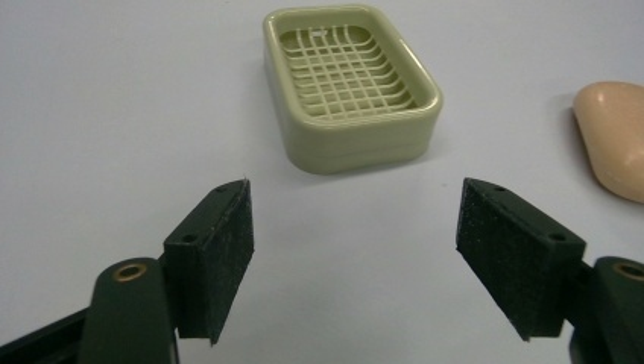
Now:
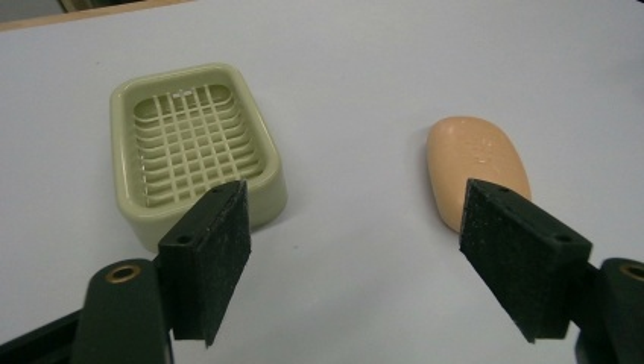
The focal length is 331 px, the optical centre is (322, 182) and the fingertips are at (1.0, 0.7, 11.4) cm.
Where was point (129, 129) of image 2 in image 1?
[282, 54]
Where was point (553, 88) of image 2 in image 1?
out of view
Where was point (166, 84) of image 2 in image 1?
[311, 18]
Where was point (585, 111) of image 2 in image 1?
out of view
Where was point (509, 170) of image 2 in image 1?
out of view
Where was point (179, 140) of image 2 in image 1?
[326, 71]
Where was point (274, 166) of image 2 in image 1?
[433, 99]
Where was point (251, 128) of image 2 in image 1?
[400, 66]
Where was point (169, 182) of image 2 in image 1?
[322, 106]
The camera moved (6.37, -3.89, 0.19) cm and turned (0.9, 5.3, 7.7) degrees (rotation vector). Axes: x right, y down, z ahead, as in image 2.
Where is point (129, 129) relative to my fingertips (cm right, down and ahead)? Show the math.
Match in image 1: (282, 54)
Lens distortion: small
With the camera's turn undone = (282, 54) rotated by (-0.9, -5.3, -7.7) degrees = (234, 66)
Parallax in x = 234 − 129 = 105 px
Pixels from centre = 234 − 322 = -88 px
Depth = (focal length × move right − pixels from centre × move ahead) ÷ parallax = (331 × 6.37 − (-88) × 0.19) ÷ 105 = (2108.47 − (-16.72)) ÷ 105 = 2125.19 ÷ 105 = 20.2 cm
Right of the camera = (x − centre x) × depth ÷ focal length = (129 − 322) × 20.2 ÷ 331 = -11.8 cm
Down from the camera = (y − centre y) × depth ÷ focal length = (129 − 182) × 20.2 ÷ 331 = -3.2 cm
From the fingertips = (right, down, depth) − fingertips = (-11.8, -3.2, 20.2) − (1.0, 0.7, 11.4) = (-12.8, -3.9, 8.8) cm
Between the fingers? no
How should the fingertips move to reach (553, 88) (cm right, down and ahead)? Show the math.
Match in image 1: out of view, so can't triangulate
Depth by eye ≈ 27.9 cm
Right of the camera ≈ 19.7 cm
Down from the camera ≈ -8.0 cm
From the fingertips = (right, down, depth) − fingertips = (19.7, -8.0, 27.9) − (1.0, 0.7, 11.4) = (18.7, -8.7, 16.5) cm
Between the fingers? no
